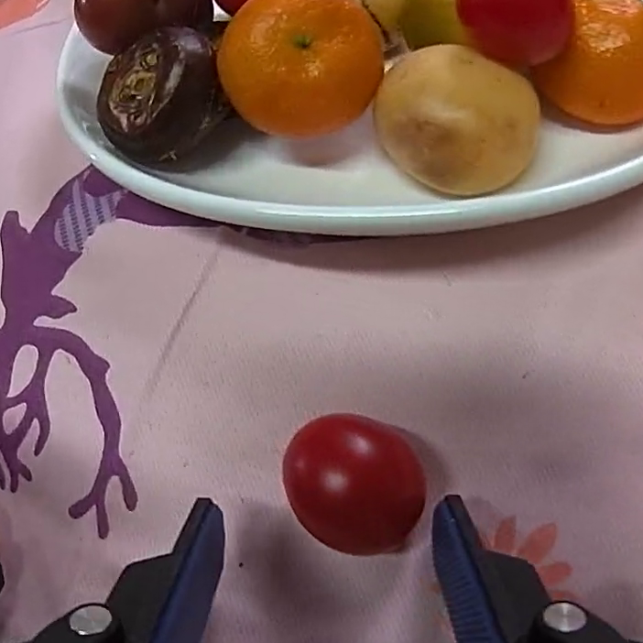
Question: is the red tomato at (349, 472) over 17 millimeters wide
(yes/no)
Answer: Yes

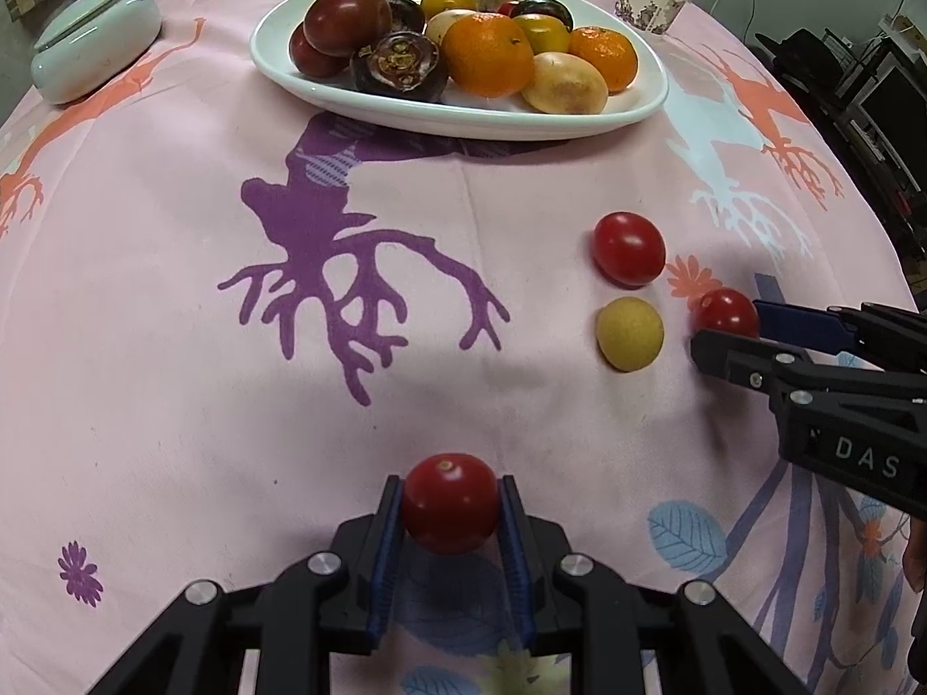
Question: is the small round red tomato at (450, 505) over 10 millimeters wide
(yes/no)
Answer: Yes

